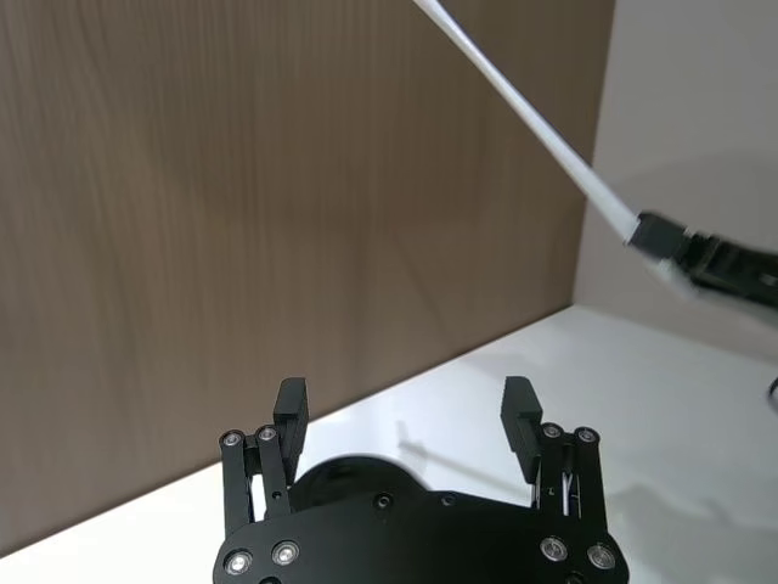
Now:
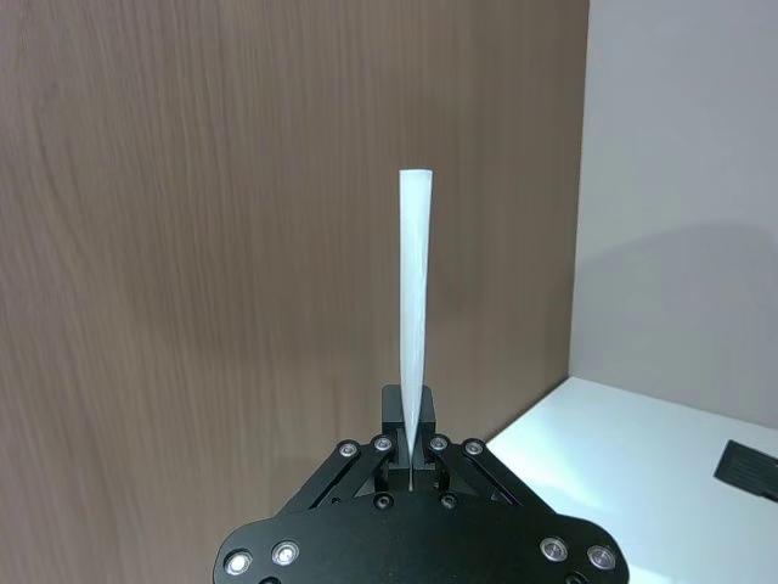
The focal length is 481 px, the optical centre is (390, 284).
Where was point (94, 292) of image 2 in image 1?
[164, 97]
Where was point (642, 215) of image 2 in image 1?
[735, 61]
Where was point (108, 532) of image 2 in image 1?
[192, 299]
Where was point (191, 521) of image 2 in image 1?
[257, 307]
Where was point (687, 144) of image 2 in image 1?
out of view
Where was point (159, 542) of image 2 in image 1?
[232, 317]
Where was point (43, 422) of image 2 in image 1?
[136, 201]
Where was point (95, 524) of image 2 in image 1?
[182, 290]
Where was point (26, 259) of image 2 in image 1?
[110, 63]
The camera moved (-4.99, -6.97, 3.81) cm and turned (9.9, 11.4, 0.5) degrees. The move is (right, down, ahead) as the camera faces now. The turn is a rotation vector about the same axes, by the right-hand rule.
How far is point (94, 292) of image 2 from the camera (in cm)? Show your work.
Same point in image 1: (164, 97)
Lens distortion: small
With the camera's turn undone = (164, 97) rotated by (-9.9, -11.4, -0.5) degrees = (49, 174)
Disparity in y = 174 - 292 = -118 px
Pixels from centre = 174 - 284 = -110 px
Depth = (focal length * move down - pixels from centre * move ahead) / disparity = (481 * (-6.97) - (-110) * 3.81) / (-118) = (-3352.57 - (-419.1)) / (-118) = -2933.47 / (-118) = 24.9 cm
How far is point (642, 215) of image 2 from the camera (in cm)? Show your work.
Same point in image 1: (735, 61)
Lens distortion: small
With the camera's turn undone = (735, 61) rotated by (-9.9, -11.4, -0.5) degrees = (591, 171)
Disparity in x = 591 - 642 = -51 px
Pixels from centre = 591 - 390 = 201 px
Depth = (focal length * move right - pixels from centre * move ahead) / disparity = (481 * (-4.99) - 201 * 3.81) / (-51) = (-2400.19 - 765.81) / (-51) = -3166 / (-51) = 62.1 cm
